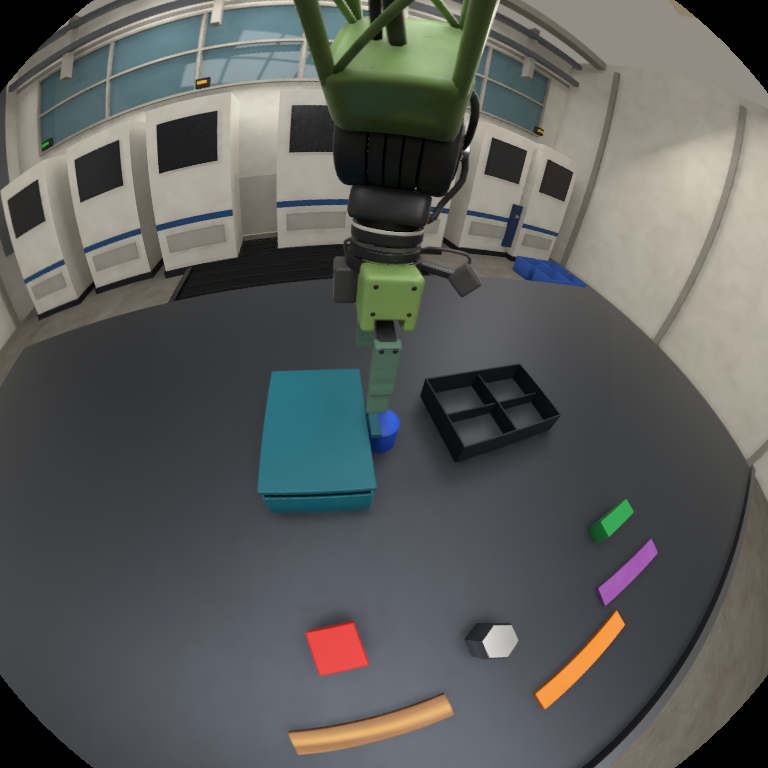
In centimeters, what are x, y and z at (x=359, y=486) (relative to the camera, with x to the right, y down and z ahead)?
(-2.7, 11.4, 31.0)

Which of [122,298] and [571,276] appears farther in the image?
[571,276]

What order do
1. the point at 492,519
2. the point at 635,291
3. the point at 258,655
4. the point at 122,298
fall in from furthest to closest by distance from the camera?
1. the point at 635,291
2. the point at 122,298
3. the point at 492,519
4. the point at 258,655

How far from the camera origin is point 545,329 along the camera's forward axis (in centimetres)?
75.5

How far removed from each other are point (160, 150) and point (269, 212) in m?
1.92

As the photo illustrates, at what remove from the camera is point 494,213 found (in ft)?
10.68

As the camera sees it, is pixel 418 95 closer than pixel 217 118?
Yes

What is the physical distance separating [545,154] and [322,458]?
442.9 cm

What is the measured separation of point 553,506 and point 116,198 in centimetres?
386.4

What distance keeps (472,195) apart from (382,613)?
3.95 meters

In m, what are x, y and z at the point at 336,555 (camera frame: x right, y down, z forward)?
(-0.057, 0.206, 0.305)

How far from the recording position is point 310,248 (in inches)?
115.80

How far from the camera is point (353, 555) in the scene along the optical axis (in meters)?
0.31

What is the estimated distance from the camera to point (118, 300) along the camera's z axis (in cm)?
205.6

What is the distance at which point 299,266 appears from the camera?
8.591ft

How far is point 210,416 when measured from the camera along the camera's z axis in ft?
1.37

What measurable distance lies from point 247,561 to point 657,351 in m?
1.50

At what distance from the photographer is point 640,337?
2.951 feet

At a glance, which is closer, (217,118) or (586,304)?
(586,304)

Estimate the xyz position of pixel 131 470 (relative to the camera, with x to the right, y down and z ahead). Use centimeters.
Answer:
(-39.6, 13.5, 31.9)

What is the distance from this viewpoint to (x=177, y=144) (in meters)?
1.50

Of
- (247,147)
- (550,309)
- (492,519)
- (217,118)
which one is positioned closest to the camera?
(492,519)

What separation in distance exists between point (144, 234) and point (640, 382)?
4.02 meters
